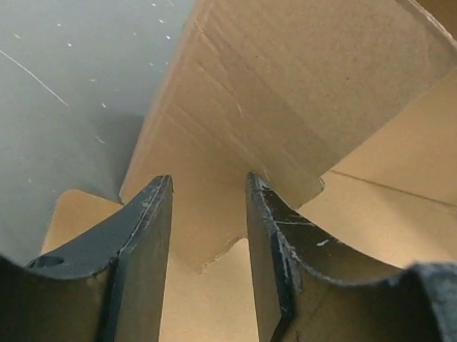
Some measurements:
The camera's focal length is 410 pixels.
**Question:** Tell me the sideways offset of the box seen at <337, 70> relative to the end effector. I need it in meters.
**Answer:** Roughly 0.034 m to the right for the box seen at <337, 70>.

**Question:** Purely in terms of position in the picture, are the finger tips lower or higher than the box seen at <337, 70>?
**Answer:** The finger tips are lower in the picture.

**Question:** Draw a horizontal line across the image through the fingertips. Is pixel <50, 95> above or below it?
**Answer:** In the image, pixel <50, 95> is above the fingertips.

